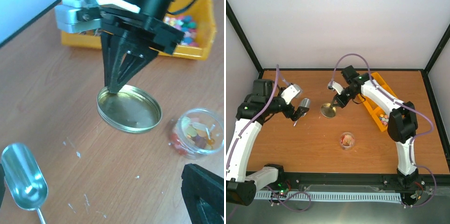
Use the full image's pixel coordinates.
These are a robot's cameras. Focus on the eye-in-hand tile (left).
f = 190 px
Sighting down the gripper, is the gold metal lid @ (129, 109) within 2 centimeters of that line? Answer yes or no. no
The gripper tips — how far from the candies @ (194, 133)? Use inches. 13.8 inches from the fingertips.
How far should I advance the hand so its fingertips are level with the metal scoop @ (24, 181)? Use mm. About 174 millimeters along the axis.
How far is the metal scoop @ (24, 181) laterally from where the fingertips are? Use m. Roughly 0.118 meters to the left.
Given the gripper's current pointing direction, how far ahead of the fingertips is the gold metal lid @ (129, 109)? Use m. 0.153 meters forward.
